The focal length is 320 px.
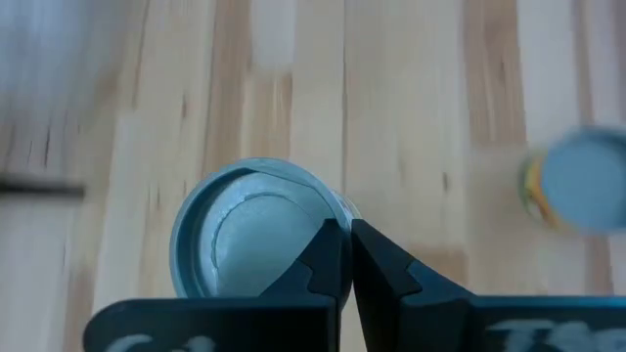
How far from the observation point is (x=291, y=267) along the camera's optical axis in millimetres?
71

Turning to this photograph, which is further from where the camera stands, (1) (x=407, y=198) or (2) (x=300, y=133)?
(2) (x=300, y=133)

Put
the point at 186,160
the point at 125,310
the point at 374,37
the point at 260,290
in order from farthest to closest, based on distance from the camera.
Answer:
1. the point at 186,160
2. the point at 374,37
3. the point at 260,290
4. the point at 125,310

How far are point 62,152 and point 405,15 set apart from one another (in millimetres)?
346

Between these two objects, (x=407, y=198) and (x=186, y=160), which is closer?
(x=407, y=198)

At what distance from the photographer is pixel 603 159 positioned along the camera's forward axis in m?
0.19

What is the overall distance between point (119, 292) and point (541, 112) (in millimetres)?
366

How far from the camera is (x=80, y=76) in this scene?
0.32m

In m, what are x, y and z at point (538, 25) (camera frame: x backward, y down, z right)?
(-0.231, -0.113, 0.164)

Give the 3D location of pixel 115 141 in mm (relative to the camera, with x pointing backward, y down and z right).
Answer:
(-299, -36, -190)

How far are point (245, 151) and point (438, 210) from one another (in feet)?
0.52

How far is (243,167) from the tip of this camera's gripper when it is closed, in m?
0.04

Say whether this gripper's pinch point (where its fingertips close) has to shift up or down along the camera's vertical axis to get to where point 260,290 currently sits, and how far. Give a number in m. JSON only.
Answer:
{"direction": "down", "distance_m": 0.020}

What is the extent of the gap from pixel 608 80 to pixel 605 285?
137 mm

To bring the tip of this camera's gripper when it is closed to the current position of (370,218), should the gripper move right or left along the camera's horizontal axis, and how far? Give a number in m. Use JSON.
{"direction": "right", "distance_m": 0.030}

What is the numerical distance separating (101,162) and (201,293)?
252 mm

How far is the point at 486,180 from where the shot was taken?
223 mm

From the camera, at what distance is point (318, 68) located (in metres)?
0.27

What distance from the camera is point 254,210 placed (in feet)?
0.38

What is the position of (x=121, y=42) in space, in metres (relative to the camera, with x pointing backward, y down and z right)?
(-0.316, -0.138, -0.195)

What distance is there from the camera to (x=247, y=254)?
0.11 meters

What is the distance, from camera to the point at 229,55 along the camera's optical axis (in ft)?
0.94

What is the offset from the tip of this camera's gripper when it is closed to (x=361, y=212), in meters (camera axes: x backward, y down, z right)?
(-0.130, 0.006, 0.024)

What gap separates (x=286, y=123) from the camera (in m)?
0.26

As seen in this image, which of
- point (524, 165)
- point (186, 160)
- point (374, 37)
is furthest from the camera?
point (186, 160)

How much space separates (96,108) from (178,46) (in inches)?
4.08

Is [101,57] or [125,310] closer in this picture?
[125,310]
